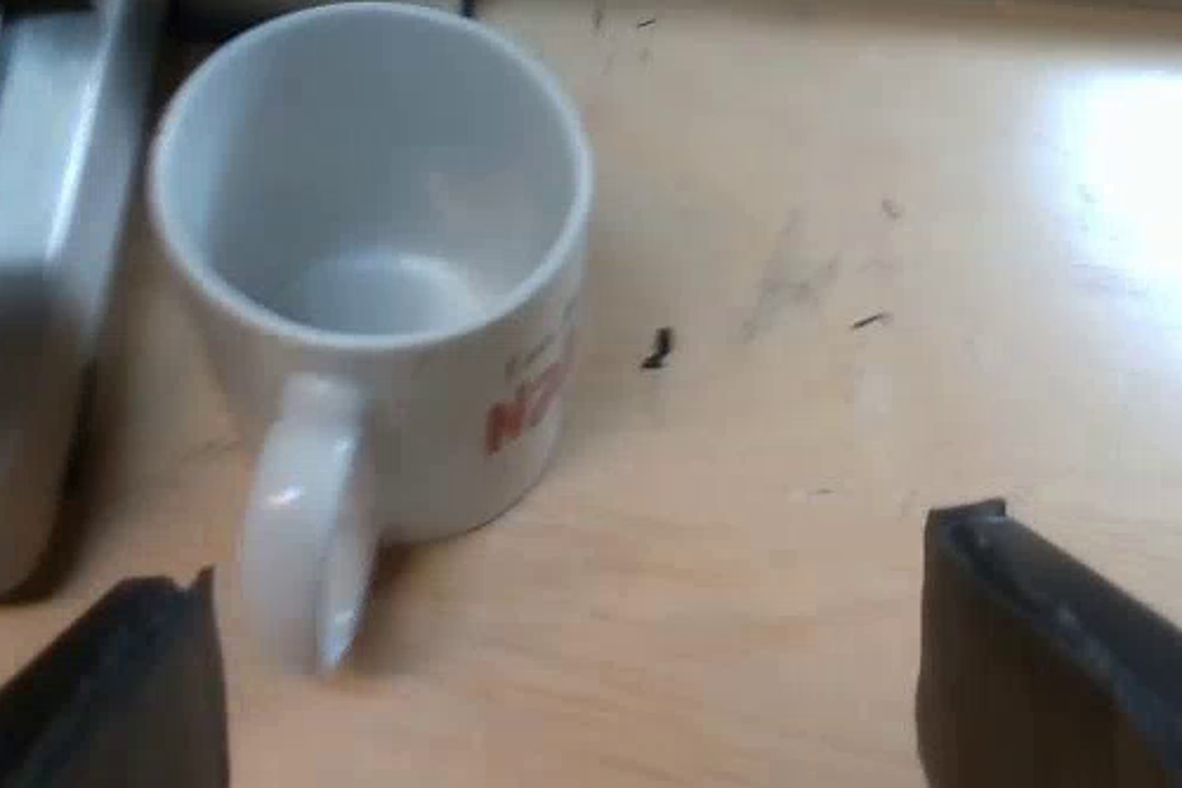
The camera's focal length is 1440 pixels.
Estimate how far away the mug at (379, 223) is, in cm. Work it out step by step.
Physical size ≈ 11.9 cm
Opposite edges: (327, 8), (455, 532)
Size in pixels = √((455 - 327)² + (532 - 8)²) = 539 px
Depth = focal length · physical size / size in pixels = 1440 · 11.9 / 539 = 31.8 cm
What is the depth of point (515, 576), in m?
0.328
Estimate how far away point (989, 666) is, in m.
0.102
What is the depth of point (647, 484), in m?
0.342
